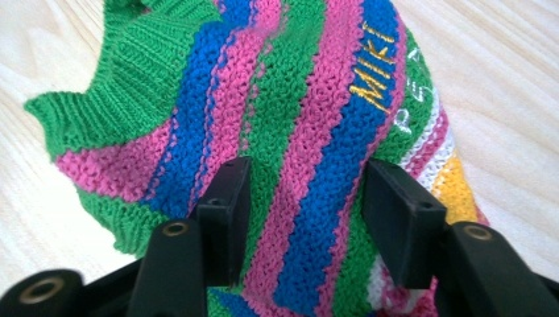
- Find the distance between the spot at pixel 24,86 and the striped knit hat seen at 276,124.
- Approximately 139 millimetres.
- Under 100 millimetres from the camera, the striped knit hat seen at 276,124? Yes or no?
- Yes.
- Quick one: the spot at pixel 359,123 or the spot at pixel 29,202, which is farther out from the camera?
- The spot at pixel 29,202.
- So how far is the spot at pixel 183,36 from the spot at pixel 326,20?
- Approximately 45 millimetres.
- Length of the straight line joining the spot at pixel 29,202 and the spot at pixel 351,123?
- Approximately 142 millimetres.
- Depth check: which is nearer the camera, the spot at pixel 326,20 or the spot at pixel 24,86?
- The spot at pixel 326,20.
